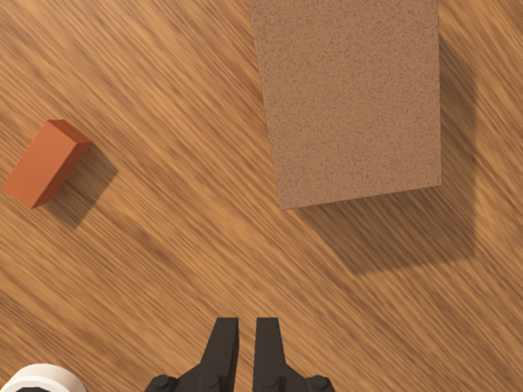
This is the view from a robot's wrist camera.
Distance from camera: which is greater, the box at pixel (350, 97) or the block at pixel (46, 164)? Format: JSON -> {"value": "block"}
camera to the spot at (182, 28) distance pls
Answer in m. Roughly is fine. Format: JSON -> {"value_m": 0.27}
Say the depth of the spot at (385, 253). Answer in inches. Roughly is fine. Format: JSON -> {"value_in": 13}
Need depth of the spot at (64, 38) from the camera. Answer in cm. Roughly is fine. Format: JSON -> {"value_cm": 27}
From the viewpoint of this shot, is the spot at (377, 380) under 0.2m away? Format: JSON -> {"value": false}
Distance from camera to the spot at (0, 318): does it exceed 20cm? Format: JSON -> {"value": true}
